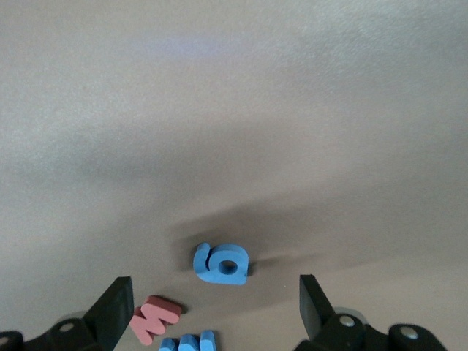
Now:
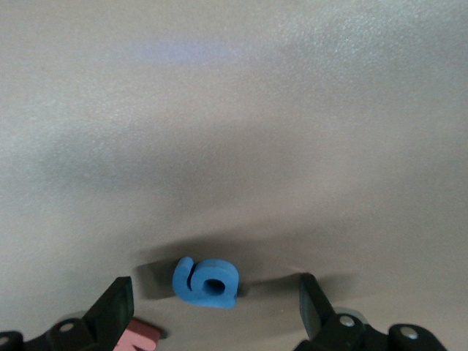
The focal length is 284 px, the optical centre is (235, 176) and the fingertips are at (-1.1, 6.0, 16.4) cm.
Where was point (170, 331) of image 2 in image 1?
[190, 306]
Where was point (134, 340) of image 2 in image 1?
[160, 314]
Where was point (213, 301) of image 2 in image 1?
[228, 279]
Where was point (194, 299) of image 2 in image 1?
[211, 277]
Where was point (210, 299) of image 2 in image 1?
[225, 277]
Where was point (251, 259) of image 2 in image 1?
[259, 242]
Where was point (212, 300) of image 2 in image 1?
[226, 278]
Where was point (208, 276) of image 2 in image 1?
[223, 258]
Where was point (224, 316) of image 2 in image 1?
[237, 291]
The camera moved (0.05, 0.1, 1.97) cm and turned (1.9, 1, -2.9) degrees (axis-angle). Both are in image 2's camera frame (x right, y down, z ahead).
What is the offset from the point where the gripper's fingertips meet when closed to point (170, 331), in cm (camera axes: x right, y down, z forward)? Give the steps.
Match in image 1: (190, 306)
Lens distortion: small
With the camera's turn undone = (190, 306) rotated by (-1.9, -1, 2.9) degrees = (177, 315)
Parallax in y = 315 - 331 = -16 px
Pixels from centre = 315 - 176 = 139 px
Depth = (focal length · move down - pixels from centre · move ahead) / parallax = (284 · 0.1 - 139 · 1.97) / (-16) = (28.4 - 273.83) / (-16) = -245.43 / (-16) = 15.3 cm
Right of the camera = (x - centre x) · depth / focal length = (170 - 235) · 15.3 / 284 = -3.5 cm
Down from the camera = (y - centre y) · depth / focal length = (331 - 176) · 15.3 / 284 = 8.4 cm
From the fingertips = (right, down, depth) - fingertips = (-3.5, 8.4, 15.3) - (-1.1, 6.0, 16.4) = (-2.4, 2.4, -1.1) cm
If I closed now, would that point be between the fingertips? no
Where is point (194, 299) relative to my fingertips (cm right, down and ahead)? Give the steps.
Match in image 1: (211, 277)
Lens distortion: small
With the camera's turn undone = (211, 277) rotated by (-1.9, -1, 2.9) degrees = (200, 286)
Parallax in y = 286 - 299 = -13 px
Pixels from centre = 286 - 176 = 110 px
Depth = (focal length · move down - pixels from centre · move ahead) / parallax = (284 · 0.1 - 110 · 1.97) / (-13) = (28.4 - 216.7) / (-13) = -188.3 / (-13) = 14.5 cm
Right of the camera = (x - centre x) · depth / focal length = (194 - 235) · 14.5 / 284 = -2.1 cm
Down from the camera = (y - centre y) · depth / focal length = (299 - 176) · 14.5 / 284 = 6.3 cm
From the fingertips = (right, down, depth) - fingertips = (-2.1, 6.3, 14.5) - (-1.1, 6.0, 16.4) = (-1.0, 0.3, -1.9) cm
If I closed now, would that point be between the fingertips? yes
